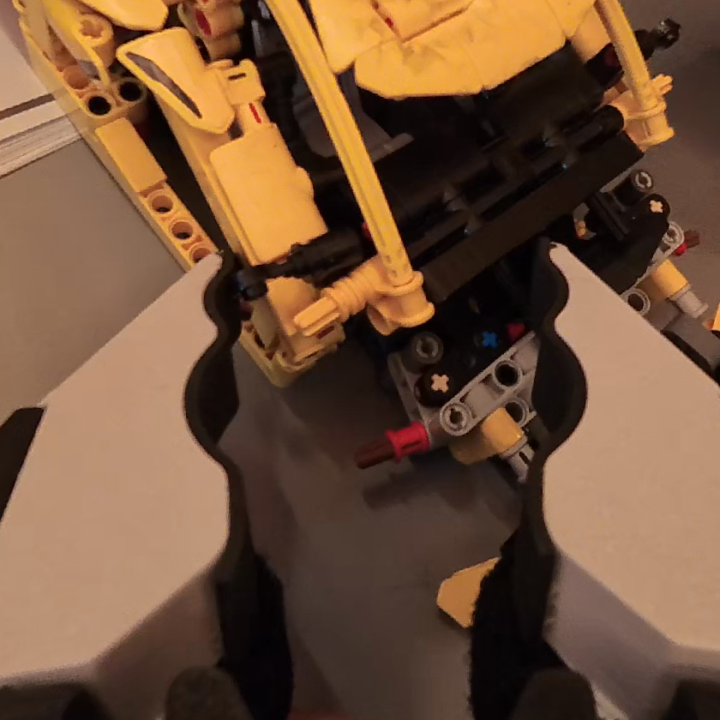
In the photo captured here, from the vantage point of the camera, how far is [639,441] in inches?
3.35

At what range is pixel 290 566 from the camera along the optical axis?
15.2 centimetres

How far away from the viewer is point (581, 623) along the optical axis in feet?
0.23

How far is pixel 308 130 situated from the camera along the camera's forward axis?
143mm

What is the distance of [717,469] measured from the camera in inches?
3.20

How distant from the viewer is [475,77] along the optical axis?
12.1 cm

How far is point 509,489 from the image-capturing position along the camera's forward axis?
17.3cm

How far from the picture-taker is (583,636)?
0.07 metres

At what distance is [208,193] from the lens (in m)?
0.14
